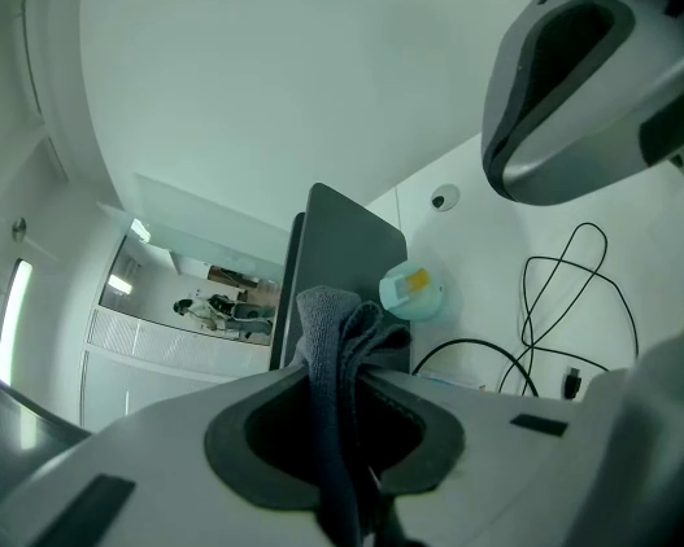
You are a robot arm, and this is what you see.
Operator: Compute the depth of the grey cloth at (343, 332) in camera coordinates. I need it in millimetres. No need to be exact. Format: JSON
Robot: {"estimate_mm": 105}
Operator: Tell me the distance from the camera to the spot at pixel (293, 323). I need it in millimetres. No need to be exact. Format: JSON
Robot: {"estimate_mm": 211}
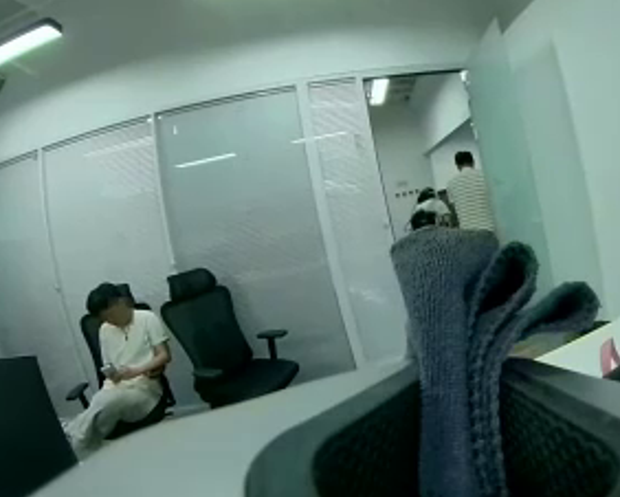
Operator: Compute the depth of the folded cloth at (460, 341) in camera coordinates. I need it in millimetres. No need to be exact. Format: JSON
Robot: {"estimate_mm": 84}
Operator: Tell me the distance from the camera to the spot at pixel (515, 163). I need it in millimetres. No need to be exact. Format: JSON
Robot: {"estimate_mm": 1750}
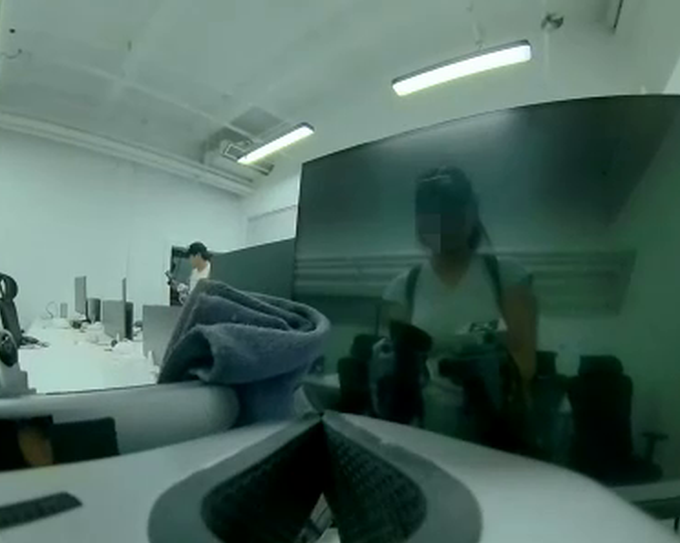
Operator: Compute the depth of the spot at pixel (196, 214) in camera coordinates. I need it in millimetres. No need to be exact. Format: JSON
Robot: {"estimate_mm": 3702}
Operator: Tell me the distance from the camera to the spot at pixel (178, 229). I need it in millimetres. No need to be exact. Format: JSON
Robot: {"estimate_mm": 3479}
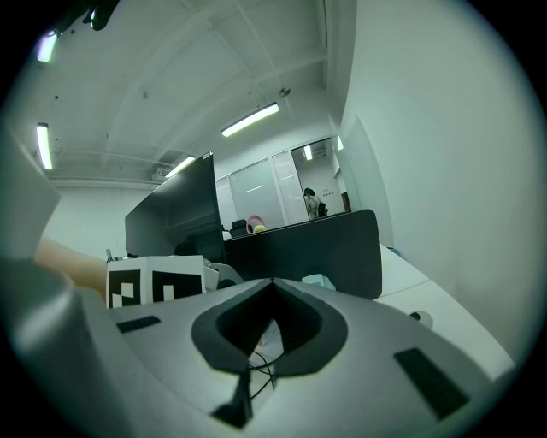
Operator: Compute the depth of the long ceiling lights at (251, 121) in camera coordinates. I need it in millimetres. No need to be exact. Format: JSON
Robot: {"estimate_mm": 1991}
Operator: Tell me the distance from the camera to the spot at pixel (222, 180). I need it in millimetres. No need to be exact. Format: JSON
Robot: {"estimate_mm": 3188}
